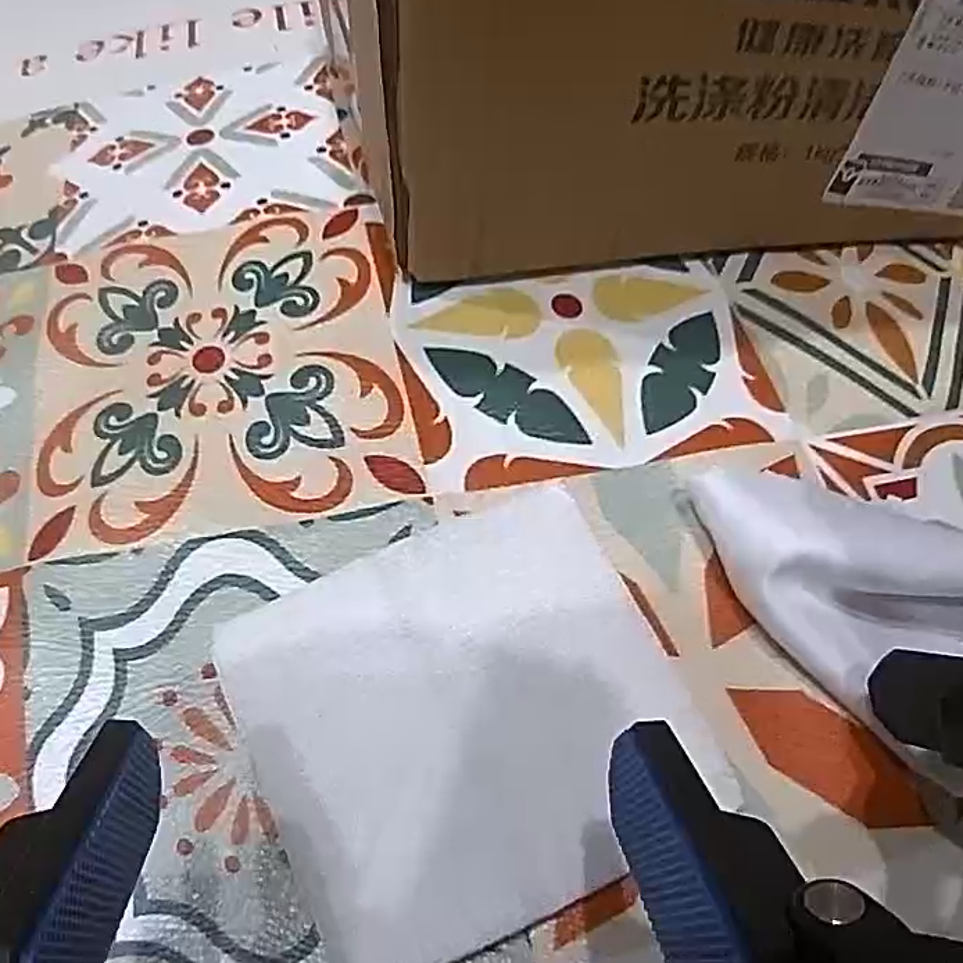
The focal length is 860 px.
> I'm wondering whether the white cloth seen at column 429, row 711 is less wide than 4 cm. Answer yes or no.
No
> What's the range from the camera to the white cloth seen at column 429, row 711?
15.6 cm
